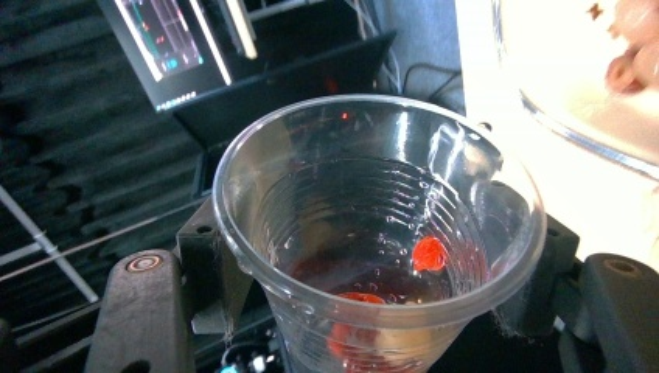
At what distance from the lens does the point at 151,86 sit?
1.390 m

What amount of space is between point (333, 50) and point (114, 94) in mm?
1221

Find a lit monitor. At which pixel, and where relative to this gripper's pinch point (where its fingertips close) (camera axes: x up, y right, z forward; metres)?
[167,41], offset (0.589, -0.658, 1.223)

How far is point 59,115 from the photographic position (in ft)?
5.816

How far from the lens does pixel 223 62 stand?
4.596 feet

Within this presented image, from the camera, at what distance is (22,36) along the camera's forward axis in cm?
159.7

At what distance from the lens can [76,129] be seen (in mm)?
1820

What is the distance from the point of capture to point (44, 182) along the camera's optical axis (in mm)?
1890

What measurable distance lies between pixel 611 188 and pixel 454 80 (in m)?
1.221

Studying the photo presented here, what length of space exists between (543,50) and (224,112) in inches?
59.49

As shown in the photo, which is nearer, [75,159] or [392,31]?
[392,31]

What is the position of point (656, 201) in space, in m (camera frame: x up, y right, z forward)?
(-0.010, 0.235, 0.241)

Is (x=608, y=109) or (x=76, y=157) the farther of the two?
(x=76, y=157)

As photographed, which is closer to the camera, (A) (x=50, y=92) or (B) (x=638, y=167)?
(B) (x=638, y=167)

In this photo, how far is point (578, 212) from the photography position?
12.07 inches

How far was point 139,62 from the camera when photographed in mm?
1349

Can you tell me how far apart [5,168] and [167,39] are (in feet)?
4.254

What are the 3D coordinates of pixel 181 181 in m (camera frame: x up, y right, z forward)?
(0.036, -0.909, 2.060)
